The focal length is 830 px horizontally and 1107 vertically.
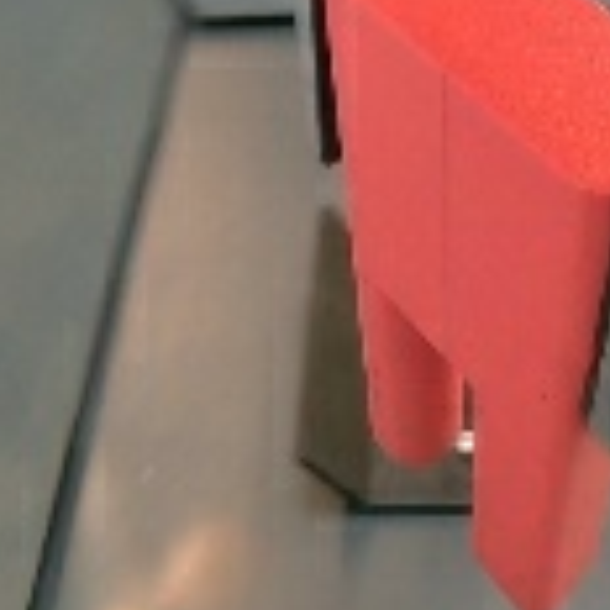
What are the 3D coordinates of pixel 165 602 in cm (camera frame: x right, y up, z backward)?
(-6.1, -10.0, -37.2)

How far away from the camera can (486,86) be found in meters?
0.116

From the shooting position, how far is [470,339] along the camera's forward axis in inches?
5.72

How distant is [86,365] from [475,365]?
0.325 m

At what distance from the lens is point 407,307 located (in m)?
0.160

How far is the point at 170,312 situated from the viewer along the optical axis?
46.2 cm

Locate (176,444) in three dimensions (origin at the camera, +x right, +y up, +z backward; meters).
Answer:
(-0.062, -0.052, -0.416)

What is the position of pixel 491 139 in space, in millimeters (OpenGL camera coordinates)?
(27, 18, -116)

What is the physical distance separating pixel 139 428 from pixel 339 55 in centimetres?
30.5

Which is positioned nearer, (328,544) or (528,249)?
(528,249)

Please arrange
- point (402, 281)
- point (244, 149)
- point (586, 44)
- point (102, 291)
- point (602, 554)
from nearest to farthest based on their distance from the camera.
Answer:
point (586, 44)
point (402, 281)
point (602, 554)
point (102, 291)
point (244, 149)

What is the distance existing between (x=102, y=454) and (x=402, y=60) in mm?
325

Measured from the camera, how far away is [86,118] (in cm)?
50.8

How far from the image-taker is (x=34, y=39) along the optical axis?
1.664 feet

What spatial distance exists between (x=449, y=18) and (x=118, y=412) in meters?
0.337

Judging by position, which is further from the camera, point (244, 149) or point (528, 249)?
point (244, 149)

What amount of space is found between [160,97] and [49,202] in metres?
0.116

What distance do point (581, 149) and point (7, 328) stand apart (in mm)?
360

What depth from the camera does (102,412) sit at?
17.10 inches

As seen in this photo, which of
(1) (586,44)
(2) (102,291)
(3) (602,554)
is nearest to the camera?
(1) (586,44)

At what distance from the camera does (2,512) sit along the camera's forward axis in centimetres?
38.2

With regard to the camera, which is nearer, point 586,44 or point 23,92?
point 586,44

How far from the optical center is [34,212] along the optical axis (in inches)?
18.02
